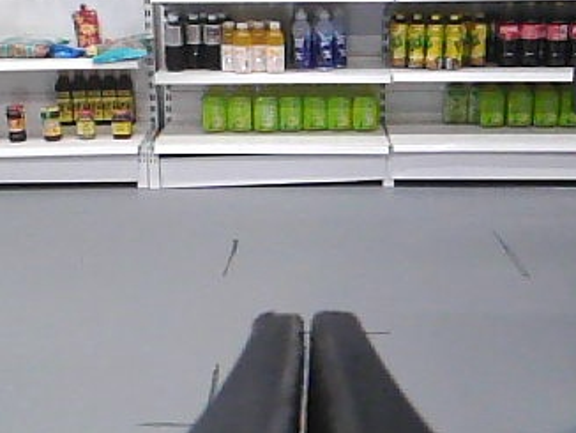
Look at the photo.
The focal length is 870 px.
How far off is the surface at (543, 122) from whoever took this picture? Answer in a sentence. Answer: The surface at (543, 122) sits about 3.4m away.
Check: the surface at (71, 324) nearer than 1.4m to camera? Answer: nope
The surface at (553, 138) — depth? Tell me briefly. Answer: Roughly 3.3m from the viewpoint.
